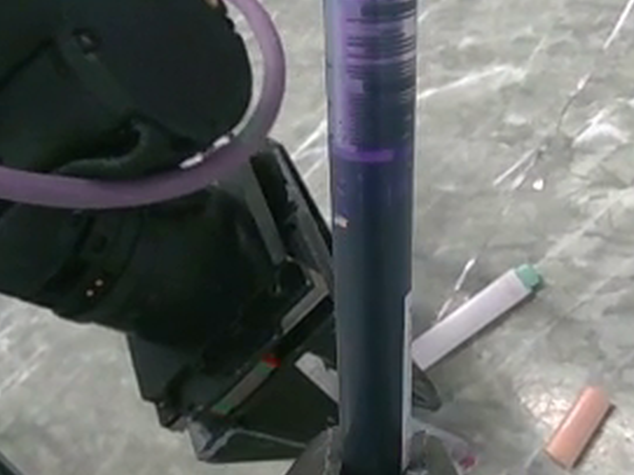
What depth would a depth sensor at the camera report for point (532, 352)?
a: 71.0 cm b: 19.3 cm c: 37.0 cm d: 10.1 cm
c
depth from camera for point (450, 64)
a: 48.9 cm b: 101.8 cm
a
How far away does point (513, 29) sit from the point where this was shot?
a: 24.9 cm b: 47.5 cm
b
